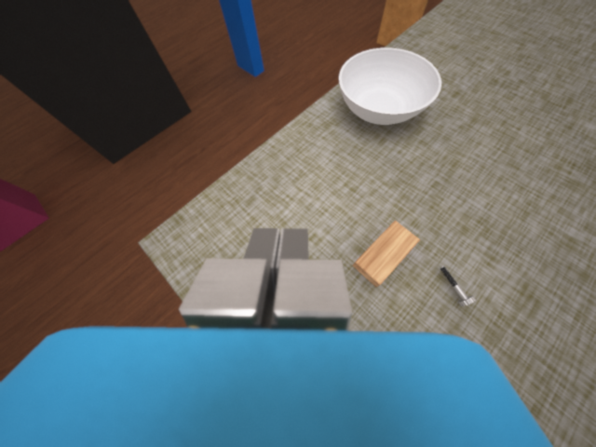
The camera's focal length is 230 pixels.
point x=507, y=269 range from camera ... 23.2 centimeters
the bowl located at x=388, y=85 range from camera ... 33.8 centimeters
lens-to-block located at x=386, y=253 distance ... 22.8 centimeters
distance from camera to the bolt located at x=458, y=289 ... 21.8 centimeters
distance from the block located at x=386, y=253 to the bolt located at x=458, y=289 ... 7.5 centimeters
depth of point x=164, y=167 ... 132.0 centimeters
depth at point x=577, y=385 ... 19.2 centimeters
